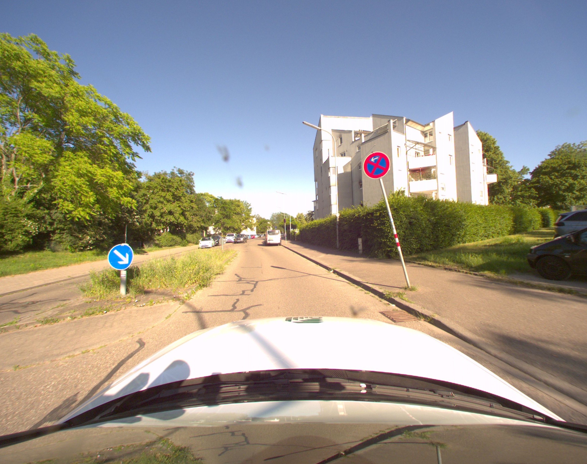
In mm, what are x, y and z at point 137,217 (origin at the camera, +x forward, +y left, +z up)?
(22208, 14881, 1351)

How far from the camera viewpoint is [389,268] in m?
7.60

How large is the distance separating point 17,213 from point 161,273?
15007mm

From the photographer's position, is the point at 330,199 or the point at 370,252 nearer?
the point at 370,252

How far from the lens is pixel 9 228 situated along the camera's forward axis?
13.4 metres

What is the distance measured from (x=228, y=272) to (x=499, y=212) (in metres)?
19.2

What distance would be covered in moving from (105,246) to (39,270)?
8038mm

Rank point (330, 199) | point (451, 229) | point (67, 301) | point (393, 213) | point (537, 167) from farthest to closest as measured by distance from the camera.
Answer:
point (537, 167), point (330, 199), point (451, 229), point (393, 213), point (67, 301)

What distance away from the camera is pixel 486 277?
5554 millimetres

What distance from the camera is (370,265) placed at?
8.42 metres

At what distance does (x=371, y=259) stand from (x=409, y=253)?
173 cm

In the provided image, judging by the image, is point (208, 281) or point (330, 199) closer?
point (208, 281)

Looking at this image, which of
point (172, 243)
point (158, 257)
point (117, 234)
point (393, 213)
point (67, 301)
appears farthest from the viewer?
point (172, 243)

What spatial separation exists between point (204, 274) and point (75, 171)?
1397cm

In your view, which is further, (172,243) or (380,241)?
(172,243)

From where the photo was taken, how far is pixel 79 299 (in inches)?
225

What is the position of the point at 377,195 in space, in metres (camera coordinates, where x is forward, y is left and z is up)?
(26.46, -10.04, 4.30)

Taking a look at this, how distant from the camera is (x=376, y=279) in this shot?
20.5 feet

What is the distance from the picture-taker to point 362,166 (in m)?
5.34

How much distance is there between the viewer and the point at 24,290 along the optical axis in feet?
26.6

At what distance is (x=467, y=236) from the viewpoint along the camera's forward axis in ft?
42.7

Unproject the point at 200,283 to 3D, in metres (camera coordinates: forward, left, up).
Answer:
(6.67, 2.69, -1.46)

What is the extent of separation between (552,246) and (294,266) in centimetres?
805
